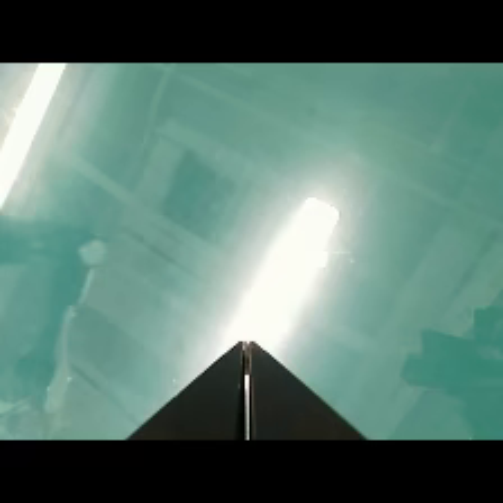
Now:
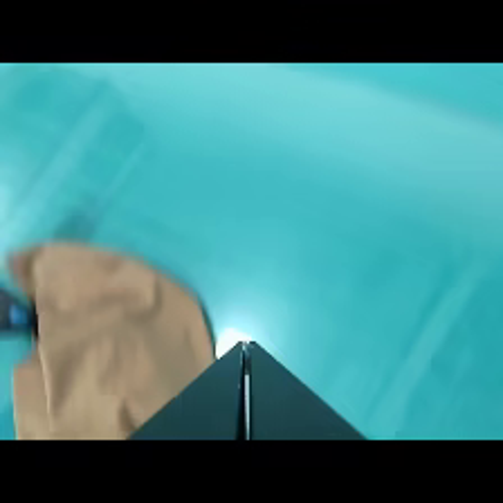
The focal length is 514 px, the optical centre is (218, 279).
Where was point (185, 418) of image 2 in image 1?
on the gripper
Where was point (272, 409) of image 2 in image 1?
on the gripper
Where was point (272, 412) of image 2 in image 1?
on the gripper
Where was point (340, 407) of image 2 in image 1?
[413, 283]
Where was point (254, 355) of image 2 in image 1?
on the gripper
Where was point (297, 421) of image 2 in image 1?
on the gripper
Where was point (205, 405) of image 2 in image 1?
on the gripper
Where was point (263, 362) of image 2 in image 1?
on the gripper
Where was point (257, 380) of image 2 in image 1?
on the gripper
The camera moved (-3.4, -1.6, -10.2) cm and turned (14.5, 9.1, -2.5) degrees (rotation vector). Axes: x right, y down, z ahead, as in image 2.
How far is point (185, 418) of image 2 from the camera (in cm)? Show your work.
Same point in image 1: it moves with the camera, so can't triangulate
Depth ≈ 11.2 cm
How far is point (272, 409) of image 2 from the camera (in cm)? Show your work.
Same point in image 1: it moves with the camera, so can't triangulate
Depth ≈ 12.0 cm
